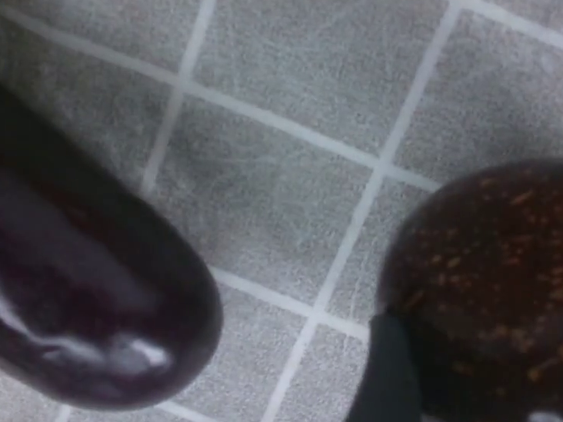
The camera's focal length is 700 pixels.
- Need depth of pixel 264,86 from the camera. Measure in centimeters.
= 15
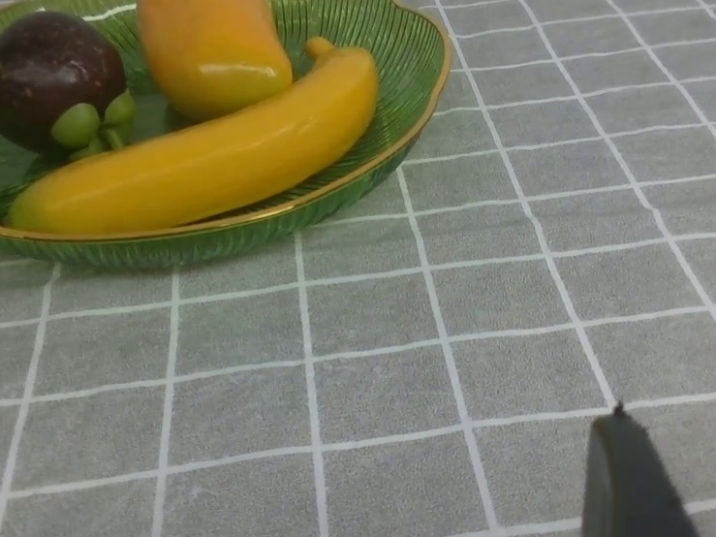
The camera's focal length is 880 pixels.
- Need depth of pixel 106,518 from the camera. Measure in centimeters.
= 26
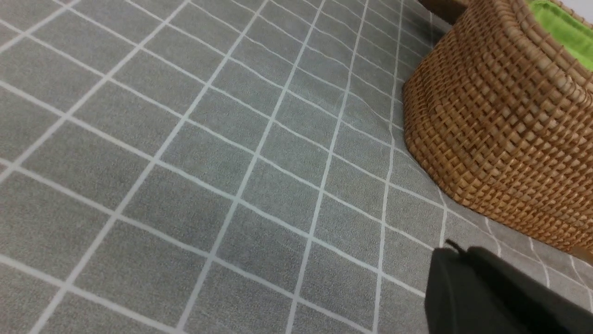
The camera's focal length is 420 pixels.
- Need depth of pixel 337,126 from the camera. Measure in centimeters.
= 34
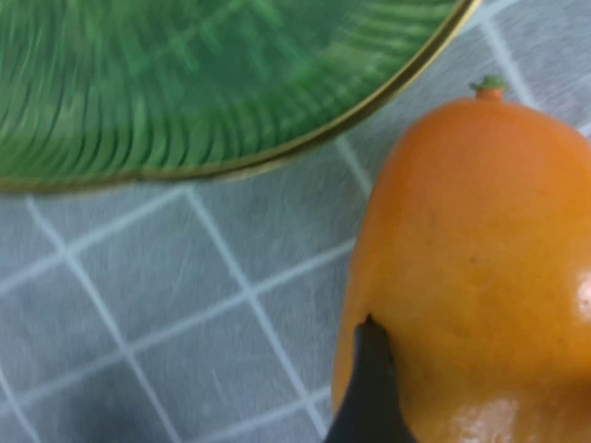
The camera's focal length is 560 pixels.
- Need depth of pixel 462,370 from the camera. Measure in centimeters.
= 10
